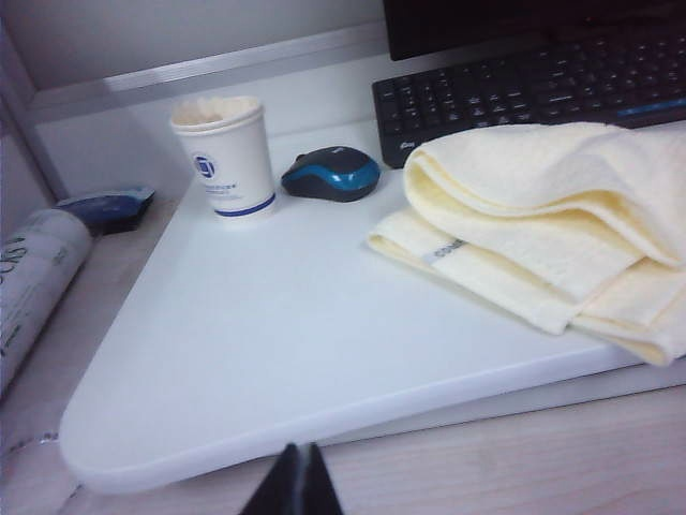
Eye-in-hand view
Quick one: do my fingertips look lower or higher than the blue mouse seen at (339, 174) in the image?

Lower.

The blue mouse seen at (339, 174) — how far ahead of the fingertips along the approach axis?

13 inches.

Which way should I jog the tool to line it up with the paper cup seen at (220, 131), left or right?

Left.

